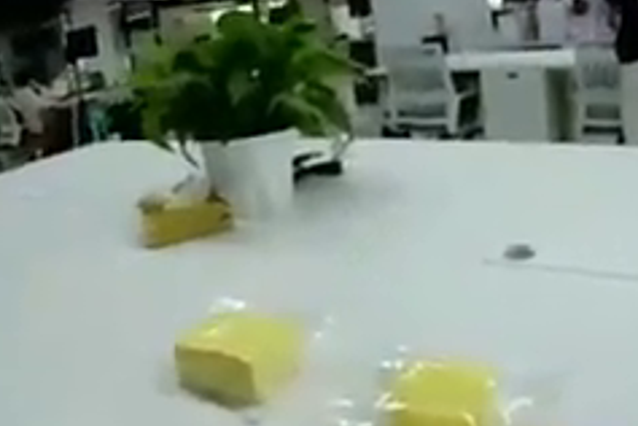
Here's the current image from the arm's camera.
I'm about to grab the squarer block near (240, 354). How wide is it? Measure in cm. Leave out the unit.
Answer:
10.4
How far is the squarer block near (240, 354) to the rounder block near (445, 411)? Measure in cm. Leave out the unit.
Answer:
16.6
